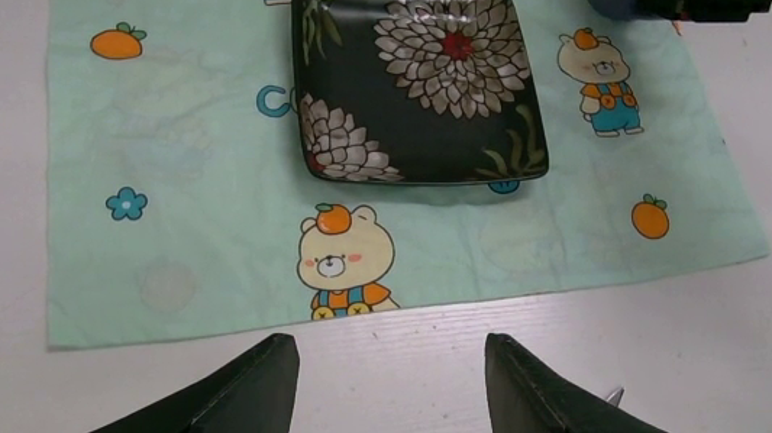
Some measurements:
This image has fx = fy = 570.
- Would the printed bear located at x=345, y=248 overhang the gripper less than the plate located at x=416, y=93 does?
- yes
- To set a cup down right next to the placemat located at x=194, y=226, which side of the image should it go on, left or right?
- left
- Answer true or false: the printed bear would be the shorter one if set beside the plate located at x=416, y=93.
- true
